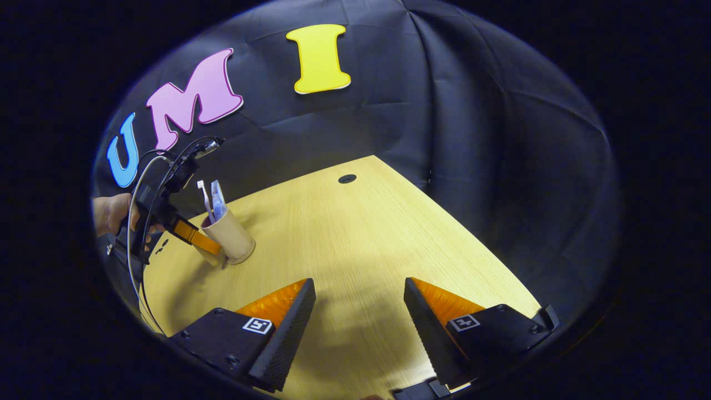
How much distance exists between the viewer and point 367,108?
0.49 metres

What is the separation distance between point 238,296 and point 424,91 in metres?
0.78

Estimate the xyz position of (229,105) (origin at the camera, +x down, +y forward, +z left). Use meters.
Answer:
(-0.320, 0.329, 0.358)

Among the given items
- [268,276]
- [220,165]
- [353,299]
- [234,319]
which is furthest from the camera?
[220,165]

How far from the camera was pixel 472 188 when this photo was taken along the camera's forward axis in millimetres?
496

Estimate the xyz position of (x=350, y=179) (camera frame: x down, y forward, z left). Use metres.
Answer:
(-0.082, 0.507, 0.017)

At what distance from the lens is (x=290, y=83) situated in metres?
0.36

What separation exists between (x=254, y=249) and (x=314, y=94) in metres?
0.49

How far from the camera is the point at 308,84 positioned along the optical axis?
0.38m

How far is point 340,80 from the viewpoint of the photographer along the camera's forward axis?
0.40 metres

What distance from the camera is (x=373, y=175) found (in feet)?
1.63

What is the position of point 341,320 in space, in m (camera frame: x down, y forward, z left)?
(0.163, 0.178, 0.019)

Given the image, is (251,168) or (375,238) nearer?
(375,238)

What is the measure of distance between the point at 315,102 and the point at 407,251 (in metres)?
0.50

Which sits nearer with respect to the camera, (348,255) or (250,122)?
(348,255)

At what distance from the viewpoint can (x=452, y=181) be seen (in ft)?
1.75

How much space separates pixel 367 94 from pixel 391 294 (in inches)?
22.61

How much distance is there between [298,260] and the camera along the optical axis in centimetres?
28.6

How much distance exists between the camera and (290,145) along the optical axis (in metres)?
0.51

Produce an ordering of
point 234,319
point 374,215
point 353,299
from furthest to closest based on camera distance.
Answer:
point 374,215
point 353,299
point 234,319

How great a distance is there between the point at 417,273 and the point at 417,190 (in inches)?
8.88

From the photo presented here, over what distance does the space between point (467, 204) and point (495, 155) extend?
0.719 feet

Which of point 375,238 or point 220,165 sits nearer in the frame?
point 375,238
